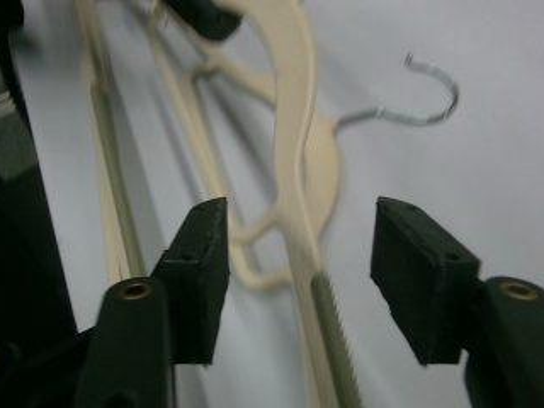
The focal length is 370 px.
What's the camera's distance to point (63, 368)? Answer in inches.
Approximately 2.4 in.
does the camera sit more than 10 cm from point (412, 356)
yes
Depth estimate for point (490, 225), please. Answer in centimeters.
The depth is 17.3 cm.
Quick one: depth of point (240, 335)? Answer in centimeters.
Its depth is about 15.7 cm.
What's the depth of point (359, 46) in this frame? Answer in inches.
Approximately 9.6 in.
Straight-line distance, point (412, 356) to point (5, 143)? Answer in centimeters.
Close to 122.7 cm.
